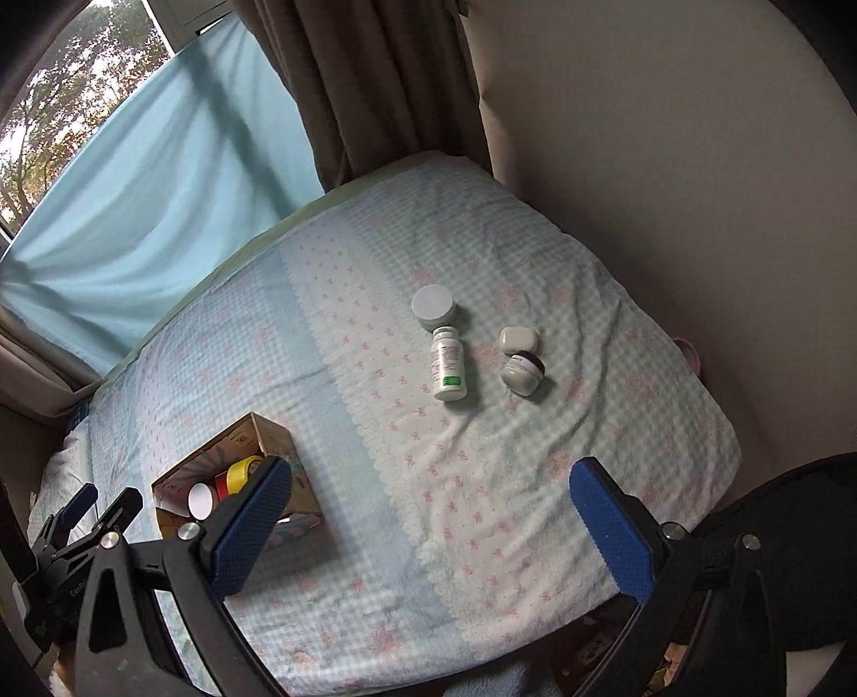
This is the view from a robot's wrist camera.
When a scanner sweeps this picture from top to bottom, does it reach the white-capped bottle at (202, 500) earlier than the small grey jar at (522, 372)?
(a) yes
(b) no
(b) no
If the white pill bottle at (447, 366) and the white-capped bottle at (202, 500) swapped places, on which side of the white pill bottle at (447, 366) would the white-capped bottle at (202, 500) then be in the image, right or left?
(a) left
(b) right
(b) right
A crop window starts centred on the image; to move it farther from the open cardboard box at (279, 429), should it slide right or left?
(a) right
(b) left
(a) right
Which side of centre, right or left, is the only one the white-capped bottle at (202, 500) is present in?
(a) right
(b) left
(b) left
